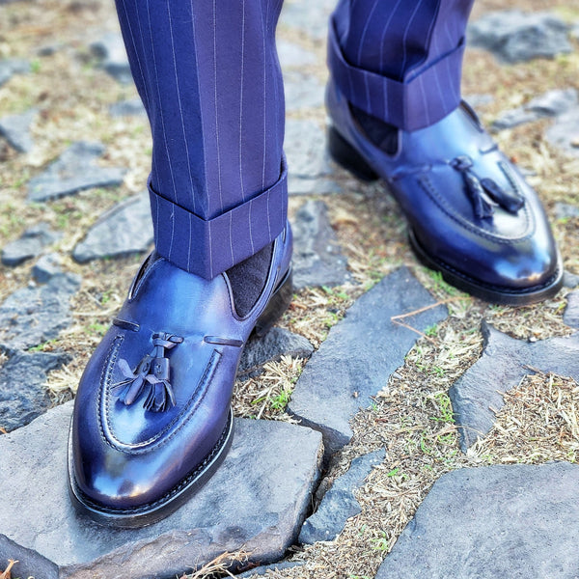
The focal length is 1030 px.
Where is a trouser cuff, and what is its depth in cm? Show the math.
Location: (219, 230)
Edges: (155, 245), (287, 213)
Apparent span = sqrt((287 - 155)^2 + (245 - 213)^2) = 136 px
Physical span: about 9.4 cm
Depth = focal length * physical span / apparent span = 1030 * 9.4 / 136 = 71.2 cm
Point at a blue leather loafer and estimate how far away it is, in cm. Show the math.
Location: (164, 390)
Edges: (97, 520), (286, 228)
Apparent span = sqrt((286 - 97)^2 + (520 - 228)^2) = 348 px
Physical span: about 23.5 cm
Depth = focal length * physical span / apparent span = 1030 * 23.5 / 348 = 69.6 cm
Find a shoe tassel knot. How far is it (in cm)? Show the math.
Location: (150, 376)
Edges: (129, 405), (170, 334)
Apparent span = sqrt((170 - 129)^2 + (405 - 334)^2) = 82 px
Physical span: about 5.5 cm
Depth = focal length * physical span / apparent span = 1030 * 5.5 / 82 = 69.1 cm
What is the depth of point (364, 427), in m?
0.754
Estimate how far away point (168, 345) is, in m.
0.699
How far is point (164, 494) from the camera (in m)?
0.678
